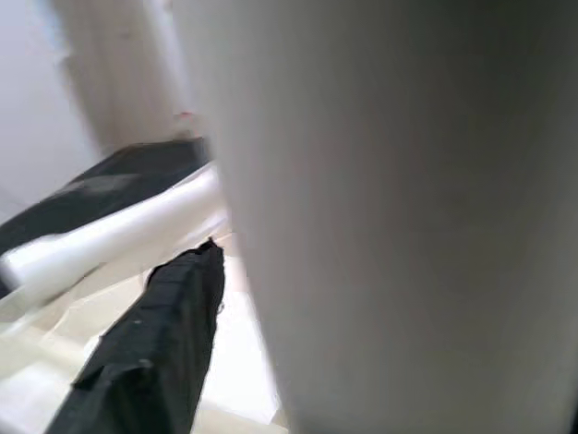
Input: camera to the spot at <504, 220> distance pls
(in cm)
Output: Depth: 5.2 cm.
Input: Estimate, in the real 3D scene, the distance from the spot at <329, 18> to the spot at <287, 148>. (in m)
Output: It's about 0.017 m.
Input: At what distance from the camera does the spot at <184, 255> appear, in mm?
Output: It's 94 mm away.
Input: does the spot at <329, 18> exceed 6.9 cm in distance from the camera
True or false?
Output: false
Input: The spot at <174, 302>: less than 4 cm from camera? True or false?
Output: false
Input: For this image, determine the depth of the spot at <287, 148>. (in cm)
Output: 5.2 cm or so.
